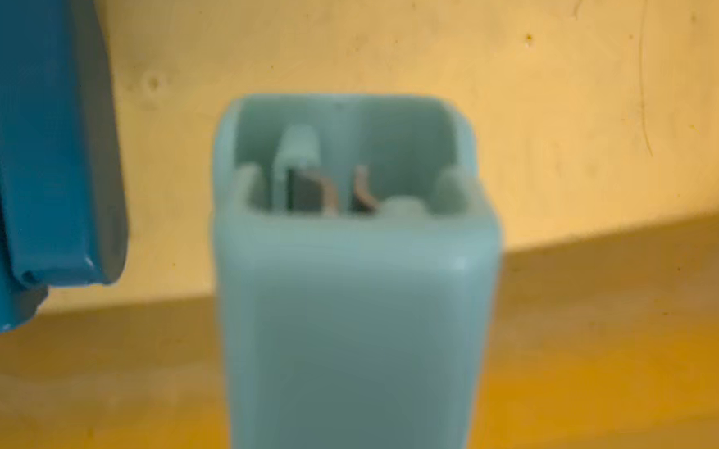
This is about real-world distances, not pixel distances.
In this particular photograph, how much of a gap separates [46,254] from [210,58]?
0.258 feet

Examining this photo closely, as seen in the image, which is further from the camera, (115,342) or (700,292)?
(700,292)

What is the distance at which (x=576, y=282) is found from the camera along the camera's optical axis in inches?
8.83

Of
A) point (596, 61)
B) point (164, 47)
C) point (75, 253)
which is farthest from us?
point (596, 61)

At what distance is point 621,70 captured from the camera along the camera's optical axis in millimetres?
211

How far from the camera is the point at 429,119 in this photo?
61 mm

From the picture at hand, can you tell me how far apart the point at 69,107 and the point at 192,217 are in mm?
55

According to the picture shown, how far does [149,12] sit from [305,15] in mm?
51

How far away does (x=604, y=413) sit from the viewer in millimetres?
185

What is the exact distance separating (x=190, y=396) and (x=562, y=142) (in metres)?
0.17

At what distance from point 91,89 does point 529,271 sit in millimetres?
167

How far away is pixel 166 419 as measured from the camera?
0.20 metres

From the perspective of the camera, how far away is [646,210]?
0.736ft

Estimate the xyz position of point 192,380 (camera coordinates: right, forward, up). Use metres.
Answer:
(-0.063, 0.202, -0.055)

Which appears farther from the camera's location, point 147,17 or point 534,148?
point 534,148

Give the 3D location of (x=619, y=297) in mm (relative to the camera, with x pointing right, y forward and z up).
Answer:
(104, 228, -28)

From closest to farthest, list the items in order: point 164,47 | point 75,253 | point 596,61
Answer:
point 75,253 < point 164,47 < point 596,61

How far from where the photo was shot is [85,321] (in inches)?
7.72

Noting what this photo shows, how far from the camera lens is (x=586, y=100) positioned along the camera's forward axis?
0.21m

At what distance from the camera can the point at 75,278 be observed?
16.6 centimetres

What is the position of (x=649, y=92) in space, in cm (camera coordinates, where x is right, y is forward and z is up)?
(10.9, 21.5, 4.6)

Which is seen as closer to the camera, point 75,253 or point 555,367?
point 75,253
